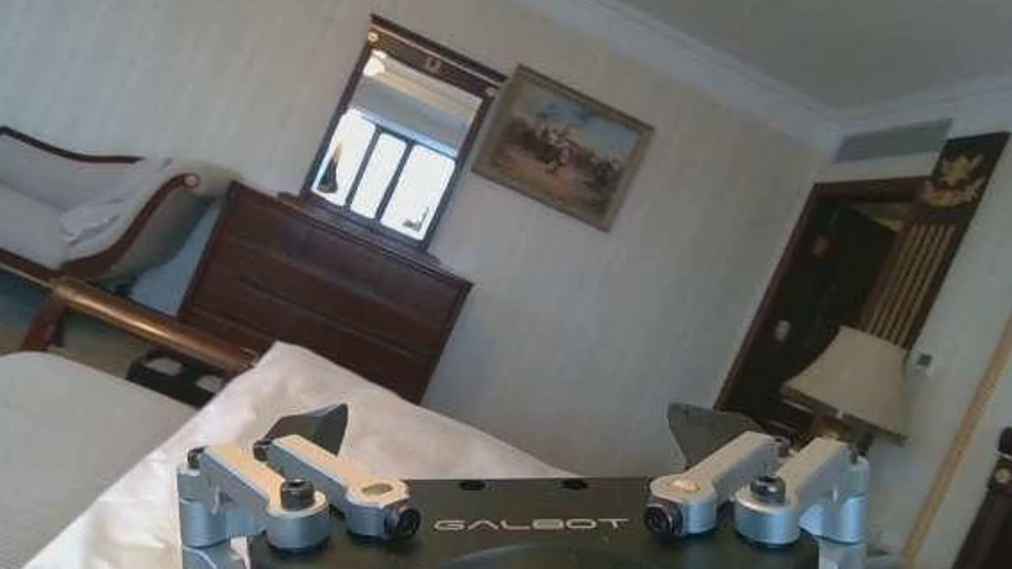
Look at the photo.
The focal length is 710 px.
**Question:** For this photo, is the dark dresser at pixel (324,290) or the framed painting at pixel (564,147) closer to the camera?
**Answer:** dark dresser

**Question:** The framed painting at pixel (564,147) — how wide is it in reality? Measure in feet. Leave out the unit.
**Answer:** 2.7

